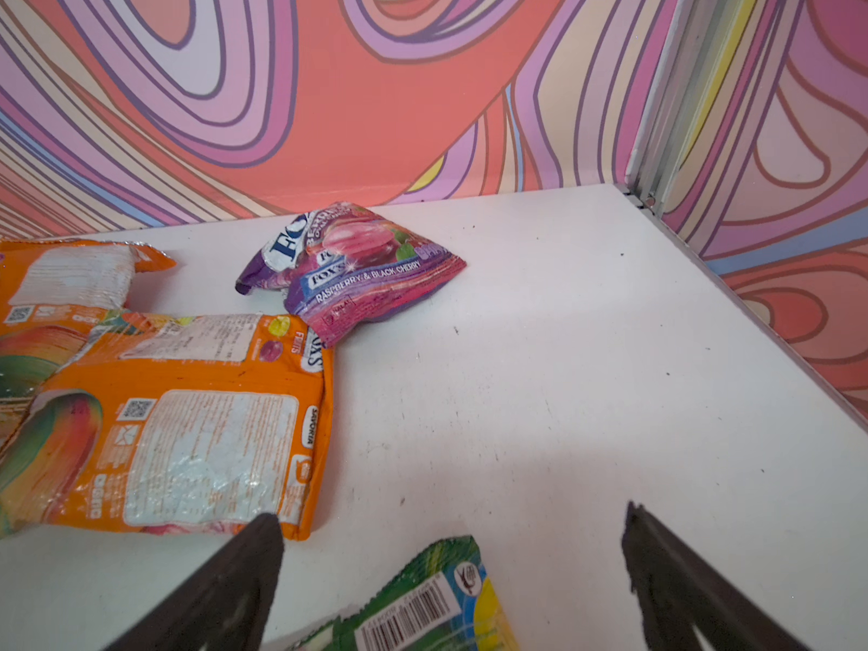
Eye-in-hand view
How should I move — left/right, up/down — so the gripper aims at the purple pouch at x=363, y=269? Shift 5.2 cm left and 1.0 cm up.
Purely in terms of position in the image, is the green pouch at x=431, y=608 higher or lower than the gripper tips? In the image, the green pouch at x=431, y=608 appears lower than the gripper tips.
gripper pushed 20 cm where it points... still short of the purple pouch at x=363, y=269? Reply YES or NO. NO
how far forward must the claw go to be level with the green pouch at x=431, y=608 1.3 cm along the approach axis.
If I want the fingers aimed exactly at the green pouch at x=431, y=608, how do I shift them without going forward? That's 0.5 cm left and 5.8 cm down.
